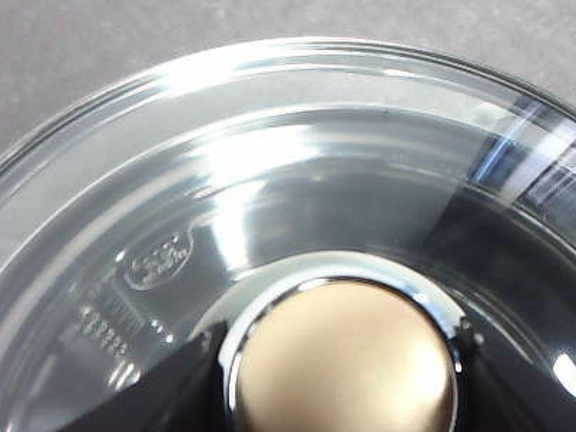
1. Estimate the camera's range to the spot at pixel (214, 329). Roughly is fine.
Approximately 125 mm.
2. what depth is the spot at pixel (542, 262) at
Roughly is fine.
Approximately 170 mm.
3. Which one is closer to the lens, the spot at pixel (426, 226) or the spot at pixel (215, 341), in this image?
The spot at pixel (215, 341).
